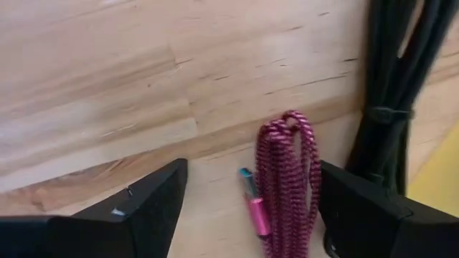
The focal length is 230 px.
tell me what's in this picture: a dark gripper is over a wooden surface with a dark pink braided cord bundle between its fingers, a small pink and teal item beside it, a tied black cable and something yellow at the right edge.
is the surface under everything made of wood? yes, it looks like light wood with visible grain.
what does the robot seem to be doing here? it looks like the gripper is reaching down to pick up a bundle of cord.
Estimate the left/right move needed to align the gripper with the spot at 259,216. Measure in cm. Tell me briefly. Probably 0.4 cm to the right.
